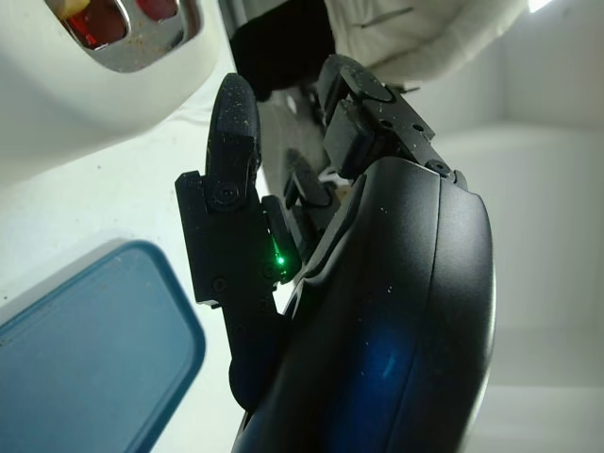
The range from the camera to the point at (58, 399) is 194 millimetres.
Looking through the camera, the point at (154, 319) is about 278 millimetres away.
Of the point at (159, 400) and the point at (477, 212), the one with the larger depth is the point at (159, 400).
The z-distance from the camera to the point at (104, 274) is 238 millimetres.
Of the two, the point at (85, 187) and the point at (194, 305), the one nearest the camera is the point at (85, 187).
